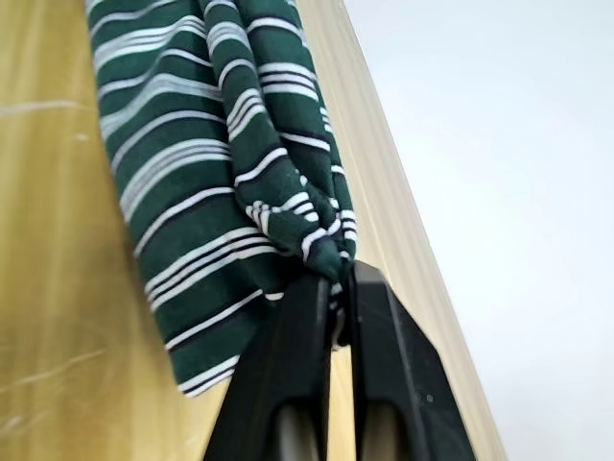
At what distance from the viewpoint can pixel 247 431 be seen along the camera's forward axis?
0.052 meters

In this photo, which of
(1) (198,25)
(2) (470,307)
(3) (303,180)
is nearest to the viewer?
(3) (303,180)

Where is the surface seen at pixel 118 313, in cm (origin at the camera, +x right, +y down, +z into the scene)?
(-9.0, 3.0, 13.7)

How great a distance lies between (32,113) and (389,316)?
18.4 centimetres

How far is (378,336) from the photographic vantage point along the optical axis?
6.2 cm

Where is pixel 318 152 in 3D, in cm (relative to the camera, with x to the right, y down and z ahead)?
(0.3, -3.7, 11.1)

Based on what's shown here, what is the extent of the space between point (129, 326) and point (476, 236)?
0.667m

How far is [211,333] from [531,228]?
2.201 ft

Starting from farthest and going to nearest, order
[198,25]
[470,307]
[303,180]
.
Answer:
[470,307] > [198,25] > [303,180]

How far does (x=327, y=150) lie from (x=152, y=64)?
0.340ft

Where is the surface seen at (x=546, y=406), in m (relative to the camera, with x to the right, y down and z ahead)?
(0.464, 0.309, 0.566)

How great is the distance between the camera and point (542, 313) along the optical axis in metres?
0.568

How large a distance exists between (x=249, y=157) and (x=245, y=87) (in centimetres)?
2.8

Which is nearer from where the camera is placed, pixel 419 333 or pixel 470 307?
pixel 419 333

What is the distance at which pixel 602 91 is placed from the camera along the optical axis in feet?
1.629

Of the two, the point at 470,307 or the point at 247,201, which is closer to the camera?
the point at 247,201

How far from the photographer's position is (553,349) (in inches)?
21.96

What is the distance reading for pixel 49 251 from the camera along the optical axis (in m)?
0.126

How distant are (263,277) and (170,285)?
43 millimetres

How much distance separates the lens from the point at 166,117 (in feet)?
0.426

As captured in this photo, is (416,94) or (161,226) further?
(416,94)

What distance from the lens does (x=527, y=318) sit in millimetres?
581

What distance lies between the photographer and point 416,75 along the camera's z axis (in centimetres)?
68.1
